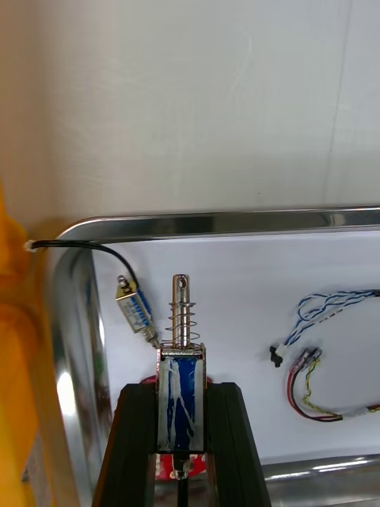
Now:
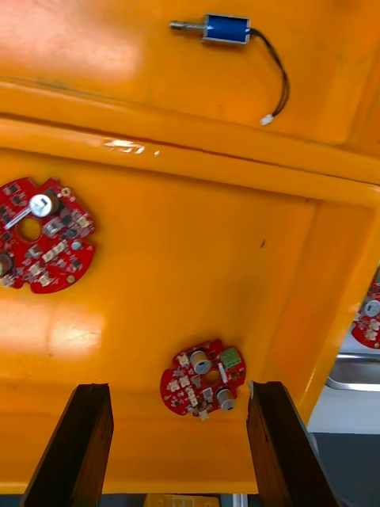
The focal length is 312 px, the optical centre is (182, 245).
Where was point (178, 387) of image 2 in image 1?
out of view
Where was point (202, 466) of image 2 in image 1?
out of view
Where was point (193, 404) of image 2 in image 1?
out of view
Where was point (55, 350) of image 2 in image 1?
out of view
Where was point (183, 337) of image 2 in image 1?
out of view
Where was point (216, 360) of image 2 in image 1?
out of view
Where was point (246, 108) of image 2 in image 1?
out of view
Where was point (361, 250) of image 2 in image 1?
out of view
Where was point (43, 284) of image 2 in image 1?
out of view
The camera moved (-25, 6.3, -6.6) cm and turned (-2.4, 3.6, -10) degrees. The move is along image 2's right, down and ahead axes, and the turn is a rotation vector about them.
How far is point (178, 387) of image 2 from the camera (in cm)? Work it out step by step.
Same point in image 1: out of view, so can't triangulate
Depth ≈ 30.2 cm
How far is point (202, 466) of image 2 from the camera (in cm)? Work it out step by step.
Same point in image 1: out of view, so can't triangulate
Depth ≈ 30.0 cm
